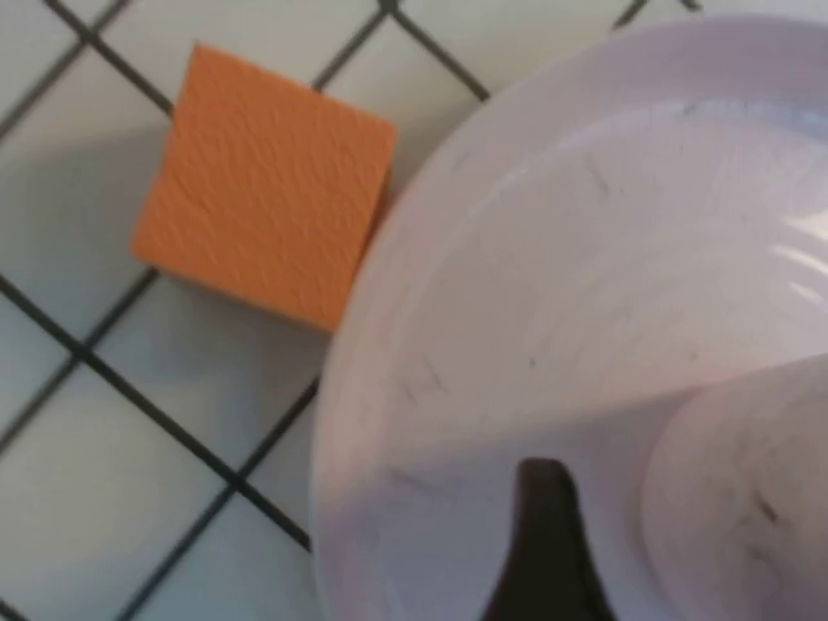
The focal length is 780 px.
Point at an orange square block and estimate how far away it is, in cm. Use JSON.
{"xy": [263, 203], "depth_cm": 14.8}
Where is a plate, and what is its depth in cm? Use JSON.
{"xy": [608, 249], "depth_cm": 19.4}
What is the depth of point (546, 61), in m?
0.192
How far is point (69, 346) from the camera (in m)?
0.178
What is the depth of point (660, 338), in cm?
19.5
